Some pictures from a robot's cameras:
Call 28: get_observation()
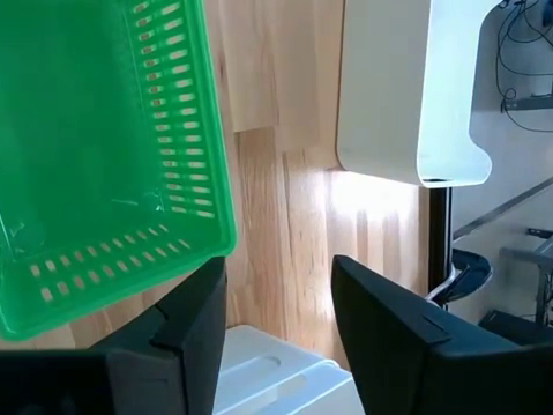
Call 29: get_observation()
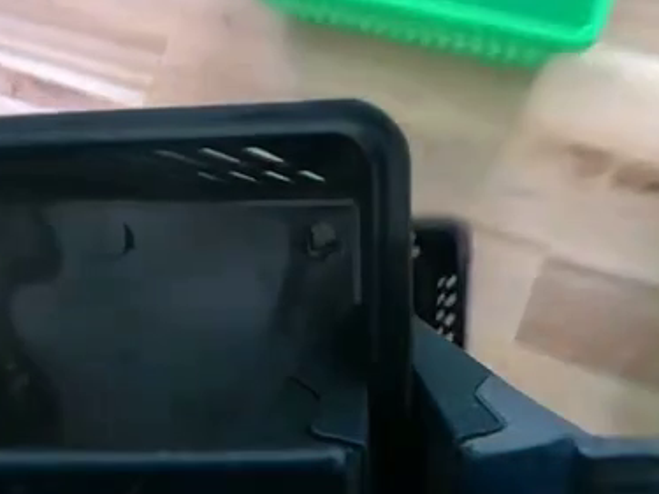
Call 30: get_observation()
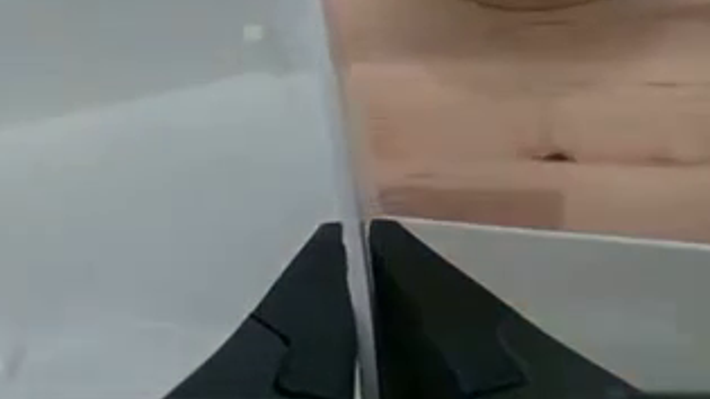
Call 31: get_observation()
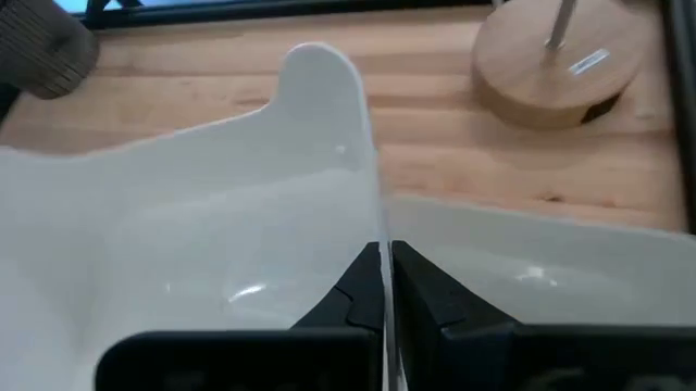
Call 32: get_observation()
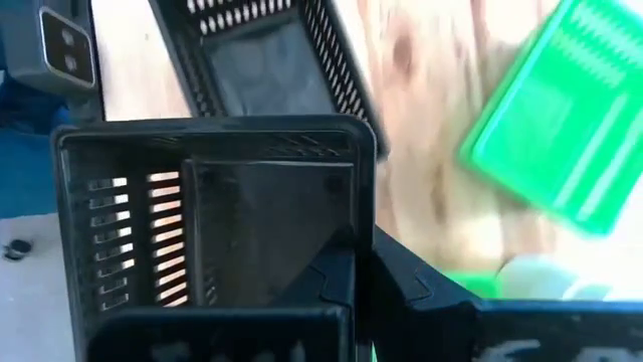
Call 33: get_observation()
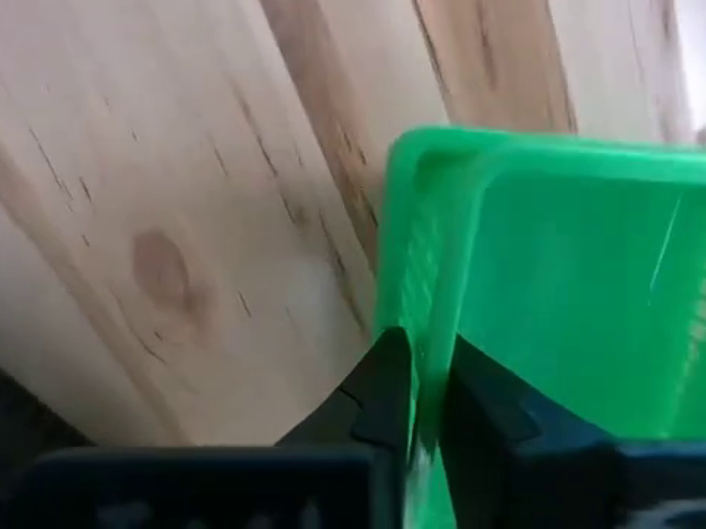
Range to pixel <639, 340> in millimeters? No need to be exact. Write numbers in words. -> one hundred seventy-five millimetres
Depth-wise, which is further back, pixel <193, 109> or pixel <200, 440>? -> pixel <200, 440>
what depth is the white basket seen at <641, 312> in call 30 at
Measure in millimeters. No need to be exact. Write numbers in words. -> one hundred ninety-nine millimetres
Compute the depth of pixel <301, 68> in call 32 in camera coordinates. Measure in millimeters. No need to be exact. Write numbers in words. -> two hundred seventy-one millimetres
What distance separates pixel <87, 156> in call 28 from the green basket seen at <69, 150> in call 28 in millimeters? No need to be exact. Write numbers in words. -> ten millimetres
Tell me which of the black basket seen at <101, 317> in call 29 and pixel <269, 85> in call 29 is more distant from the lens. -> pixel <269, 85> in call 29
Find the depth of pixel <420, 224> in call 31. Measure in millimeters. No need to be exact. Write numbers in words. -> three hundred fifteen millimetres
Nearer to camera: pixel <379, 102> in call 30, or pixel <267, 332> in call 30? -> pixel <267, 332> in call 30
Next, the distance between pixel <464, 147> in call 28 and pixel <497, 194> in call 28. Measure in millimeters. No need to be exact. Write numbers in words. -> two thousand seven hundred seventy-two millimetres
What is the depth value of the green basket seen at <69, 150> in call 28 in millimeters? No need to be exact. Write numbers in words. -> one hundred ninety-seven millimetres
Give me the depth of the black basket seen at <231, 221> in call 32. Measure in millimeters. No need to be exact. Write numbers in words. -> one hundred forty-seven millimetres
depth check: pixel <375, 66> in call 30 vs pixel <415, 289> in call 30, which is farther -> pixel <375, 66> in call 30
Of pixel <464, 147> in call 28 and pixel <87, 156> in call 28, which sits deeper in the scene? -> pixel <464, 147> in call 28
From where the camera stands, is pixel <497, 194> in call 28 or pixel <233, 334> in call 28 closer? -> pixel <233, 334> in call 28
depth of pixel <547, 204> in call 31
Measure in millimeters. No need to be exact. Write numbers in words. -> two hundred ninety-nine millimetres
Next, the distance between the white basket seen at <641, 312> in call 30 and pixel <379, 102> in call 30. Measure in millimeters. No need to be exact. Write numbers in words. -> one hundred sixty-five millimetres
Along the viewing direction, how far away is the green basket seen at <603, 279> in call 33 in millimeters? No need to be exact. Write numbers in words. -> one hundred sixty-eight millimetres
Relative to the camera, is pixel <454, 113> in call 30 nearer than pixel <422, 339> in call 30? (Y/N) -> N
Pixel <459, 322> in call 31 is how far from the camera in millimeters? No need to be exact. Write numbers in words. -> sixty millimetres
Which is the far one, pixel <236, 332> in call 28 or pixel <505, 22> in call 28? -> pixel <505, 22> in call 28
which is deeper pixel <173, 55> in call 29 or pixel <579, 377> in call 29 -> pixel <173, 55> in call 29
